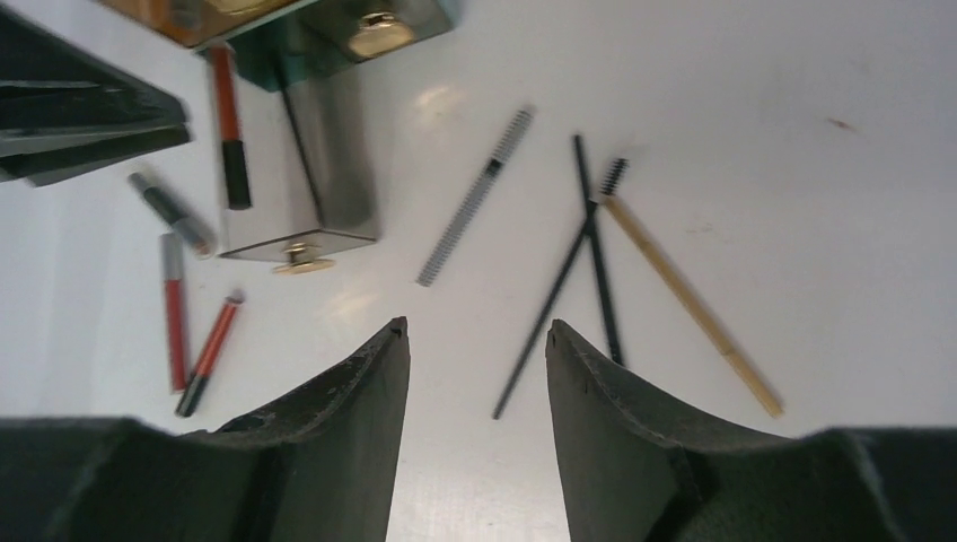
Operator: tcp to the thin black spoolie brush located at (x=620, y=164) along the approach axis, how far
Robot: 141 mm
Operator: Does the end effector need a leftward or rightward shift to align with the thin black spoolie brush located at (x=620, y=164)?
Robot: right
